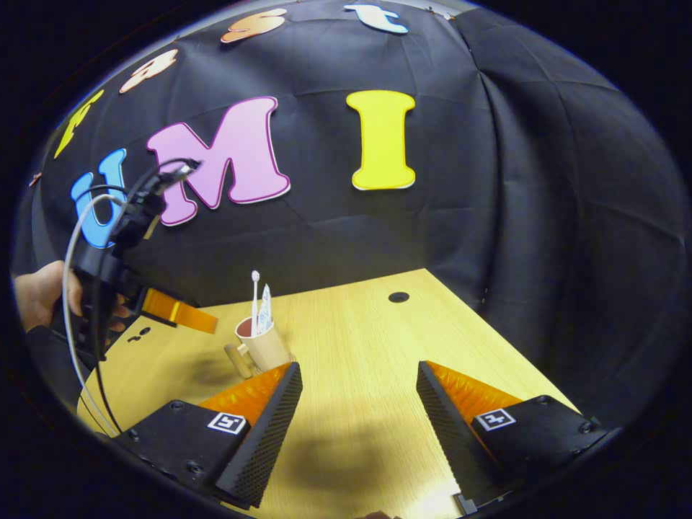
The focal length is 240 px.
Depth reading at point (x=200, y=349) (millimetres)? No need to be exact. -> About 454 mm
Camera distance of point (x=494, y=312) (millimetres)? No need to be exact. -> About 608 mm
camera to point (x=351, y=181) distance pls
Answer in millimetres. No need to be exact. -> About 537 mm
Measured from the camera, is point (x=289, y=250) farther than point (x=308, y=121)? -> Yep
